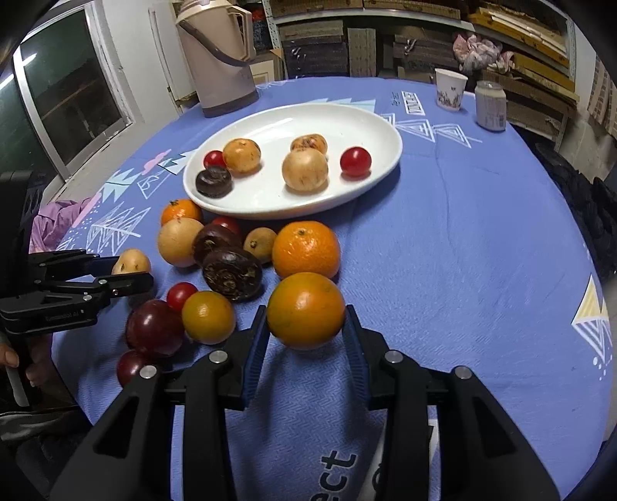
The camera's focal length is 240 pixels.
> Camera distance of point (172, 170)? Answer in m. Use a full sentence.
Measured from the camera, point (172, 170) is 0.340 meters away.
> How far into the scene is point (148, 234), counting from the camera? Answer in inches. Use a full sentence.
The depth of point (148, 234) is 9.6 inches.
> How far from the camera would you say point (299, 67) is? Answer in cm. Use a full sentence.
The distance between the lens and point (299, 67) is 113.3 centimeters.
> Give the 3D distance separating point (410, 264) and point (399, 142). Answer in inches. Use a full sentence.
The estimated distance from point (399, 142) to point (410, 264) is 5.3 inches.
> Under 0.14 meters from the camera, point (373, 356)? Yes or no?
yes
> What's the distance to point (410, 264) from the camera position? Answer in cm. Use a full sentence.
Point (410, 264) is at a depth of 16.7 centimeters.
